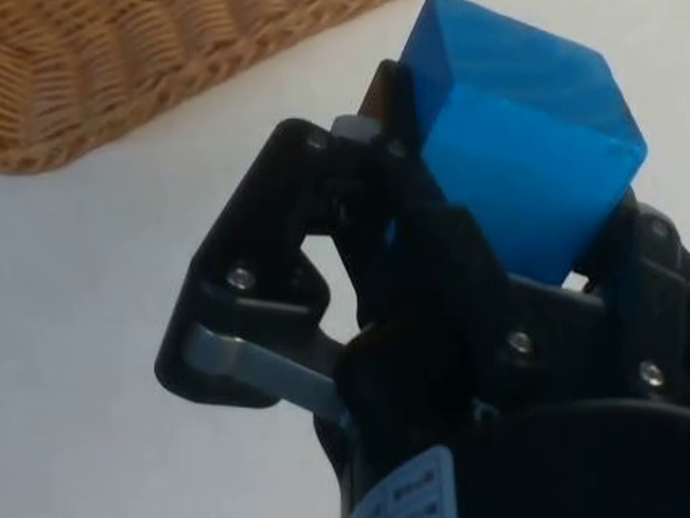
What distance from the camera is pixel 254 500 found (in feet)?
2.130

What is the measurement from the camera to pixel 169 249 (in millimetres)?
547

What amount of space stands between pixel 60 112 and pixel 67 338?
0.525ft

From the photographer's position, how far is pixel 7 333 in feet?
1.838

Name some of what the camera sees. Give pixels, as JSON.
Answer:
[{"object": "blue cube", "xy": [520, 185]}]

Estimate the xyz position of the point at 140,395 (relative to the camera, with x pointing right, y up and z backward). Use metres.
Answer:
(-0.123, -0.082, -0.594)

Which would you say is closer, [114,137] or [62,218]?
[114,137]

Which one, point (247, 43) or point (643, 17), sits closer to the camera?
point (247, 43)

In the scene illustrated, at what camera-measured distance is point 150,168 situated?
20.54 inches

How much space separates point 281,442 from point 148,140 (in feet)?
0.722

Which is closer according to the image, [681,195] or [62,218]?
[62,218]

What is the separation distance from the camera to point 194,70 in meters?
0.437

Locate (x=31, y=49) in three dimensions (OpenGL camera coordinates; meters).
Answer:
(-0.145, 0.097, -0.468)

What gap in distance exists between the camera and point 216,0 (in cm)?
45.2

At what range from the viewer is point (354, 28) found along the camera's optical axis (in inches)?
19.62

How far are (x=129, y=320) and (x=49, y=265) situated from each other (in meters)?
0.054

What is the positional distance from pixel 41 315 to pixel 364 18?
24.3cm

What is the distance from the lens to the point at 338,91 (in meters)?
0.513
